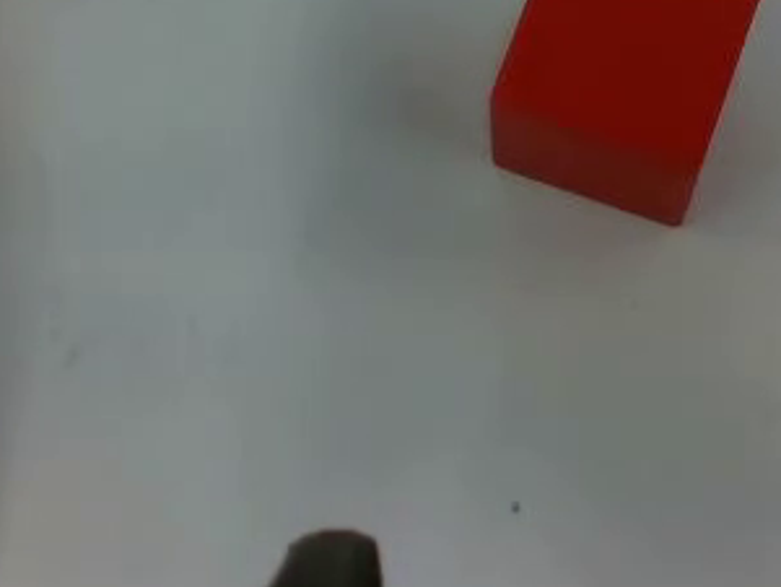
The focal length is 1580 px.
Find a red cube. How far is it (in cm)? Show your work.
Location: (621, 66)
Opposite edges: (512, 34), (726, 105)
Size in pixels = sqrt((726 - 512)^2 + (105 - 34)^2) = 225 px
Actual size ≈ 4.9 cm
Distance = focal length * actual size / size in pixels = 1580 * 4.9 / 225 = 34.4 cm
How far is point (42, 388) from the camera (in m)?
0.38
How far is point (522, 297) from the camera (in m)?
0.38
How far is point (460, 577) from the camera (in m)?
0.36
